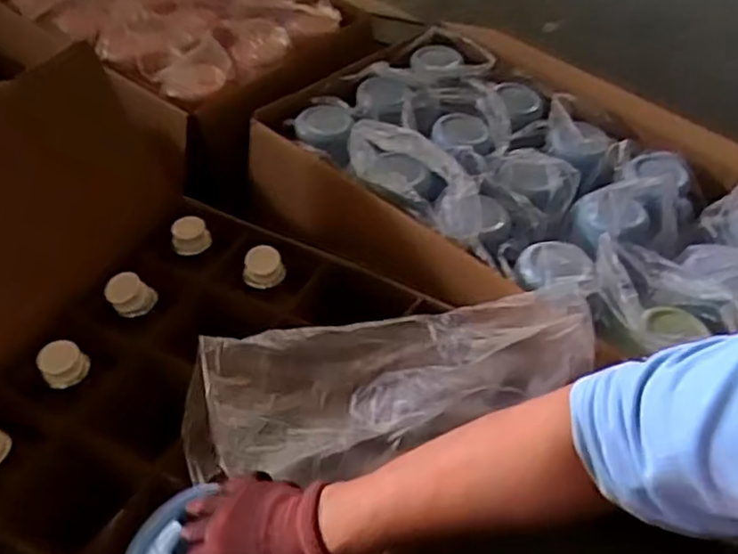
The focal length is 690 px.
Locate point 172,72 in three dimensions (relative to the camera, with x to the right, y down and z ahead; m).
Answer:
(-0.290, -0.301, 1.016)

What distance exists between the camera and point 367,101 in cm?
102.0

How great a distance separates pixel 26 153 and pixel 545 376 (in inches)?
26.20

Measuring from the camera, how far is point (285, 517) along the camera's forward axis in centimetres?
49.3

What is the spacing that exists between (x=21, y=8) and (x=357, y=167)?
0.677m

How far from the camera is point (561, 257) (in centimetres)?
81.8

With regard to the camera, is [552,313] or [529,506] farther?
[552,313]

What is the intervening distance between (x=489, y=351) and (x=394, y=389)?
10.8 cm

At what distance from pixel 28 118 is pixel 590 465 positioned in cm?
75.0

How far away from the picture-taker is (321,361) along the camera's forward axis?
712mm

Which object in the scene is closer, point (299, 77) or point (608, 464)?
point (608, 464)

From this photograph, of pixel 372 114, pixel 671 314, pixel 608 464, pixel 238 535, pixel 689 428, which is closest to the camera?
pixel 689 428

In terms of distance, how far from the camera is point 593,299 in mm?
791

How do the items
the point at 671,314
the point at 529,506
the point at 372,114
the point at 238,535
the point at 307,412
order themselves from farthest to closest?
the point at 372,114
the point at 671,314
the point at 307,412
the point at 238,535
the point at 529,506

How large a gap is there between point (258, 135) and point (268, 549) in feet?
2.112

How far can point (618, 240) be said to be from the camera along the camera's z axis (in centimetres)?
84.4

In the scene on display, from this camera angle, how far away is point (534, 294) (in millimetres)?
757

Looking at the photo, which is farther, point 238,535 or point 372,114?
point 372,114

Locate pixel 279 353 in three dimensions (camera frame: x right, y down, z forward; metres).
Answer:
(-0.091, 0.077, 0.701)

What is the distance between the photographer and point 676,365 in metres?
0.351

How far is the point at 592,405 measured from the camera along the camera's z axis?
0.383 meters

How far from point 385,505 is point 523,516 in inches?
3.39

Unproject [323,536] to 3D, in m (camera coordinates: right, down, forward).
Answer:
(-0.030, 0.172, 0.457)
